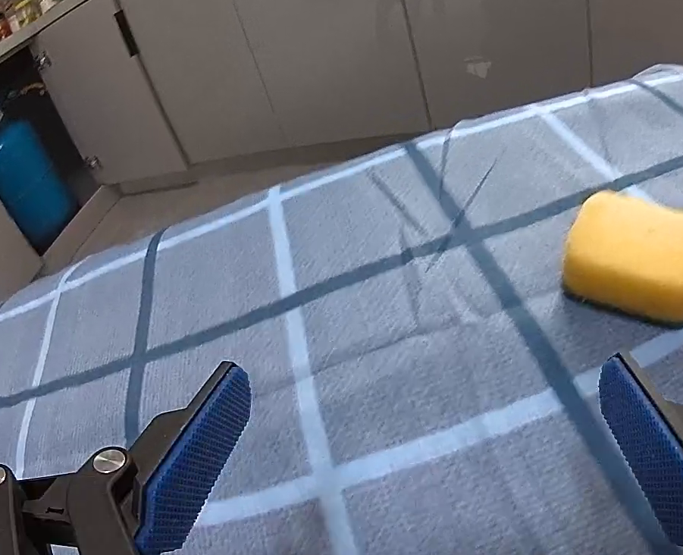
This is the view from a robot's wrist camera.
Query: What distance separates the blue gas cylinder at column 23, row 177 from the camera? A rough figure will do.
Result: Looks like 139 cm.
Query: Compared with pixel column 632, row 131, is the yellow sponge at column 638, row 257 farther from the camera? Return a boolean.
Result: false
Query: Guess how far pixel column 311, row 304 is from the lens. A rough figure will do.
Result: The depth is 25 cm.
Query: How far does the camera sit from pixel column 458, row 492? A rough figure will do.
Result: About 16 cm from the camera.
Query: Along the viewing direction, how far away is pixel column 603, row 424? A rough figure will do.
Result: Roughly 16 cm.
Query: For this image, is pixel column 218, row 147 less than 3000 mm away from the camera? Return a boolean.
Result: true
